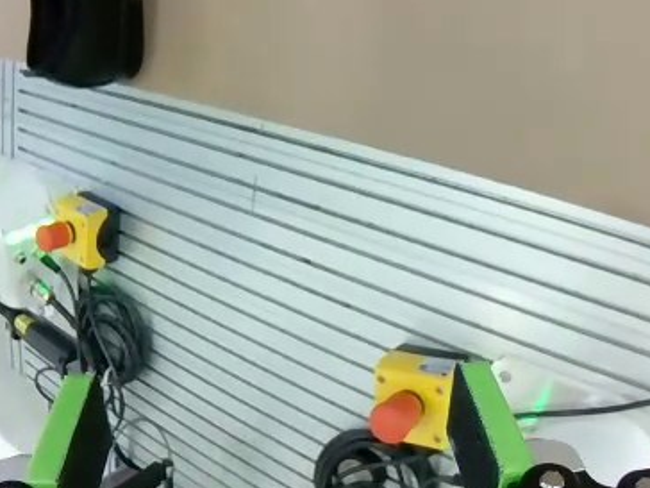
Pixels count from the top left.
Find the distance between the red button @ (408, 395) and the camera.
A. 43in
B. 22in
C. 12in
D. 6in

B

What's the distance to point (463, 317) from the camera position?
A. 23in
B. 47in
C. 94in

A

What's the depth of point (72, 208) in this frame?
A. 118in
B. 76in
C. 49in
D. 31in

D

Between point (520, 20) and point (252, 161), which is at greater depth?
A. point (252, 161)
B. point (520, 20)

A

